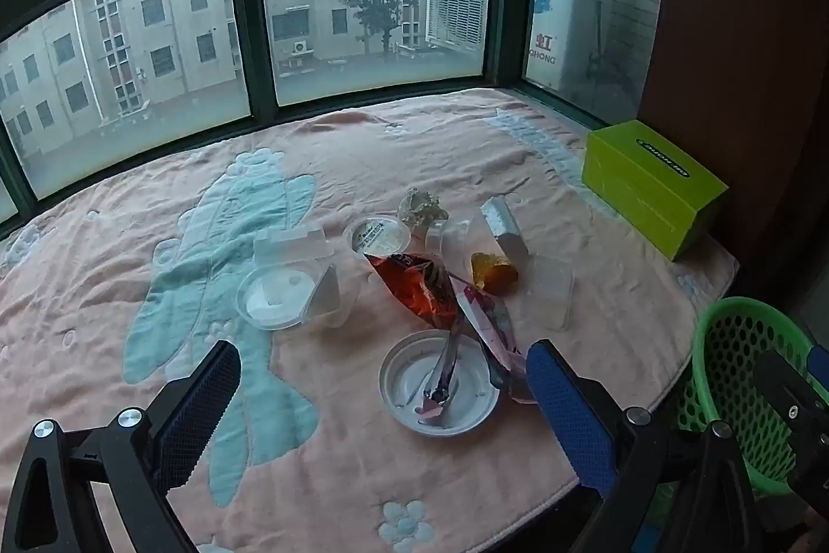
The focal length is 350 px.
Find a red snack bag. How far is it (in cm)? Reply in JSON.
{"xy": [414, 280], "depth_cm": 30.5}
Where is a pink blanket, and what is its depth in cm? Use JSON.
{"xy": [366, 507], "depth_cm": 19.7}
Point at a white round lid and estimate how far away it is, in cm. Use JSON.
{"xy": [407, 365], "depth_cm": 28.5}
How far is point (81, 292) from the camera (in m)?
0.34
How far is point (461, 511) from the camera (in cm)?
19.0
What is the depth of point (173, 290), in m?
0.35
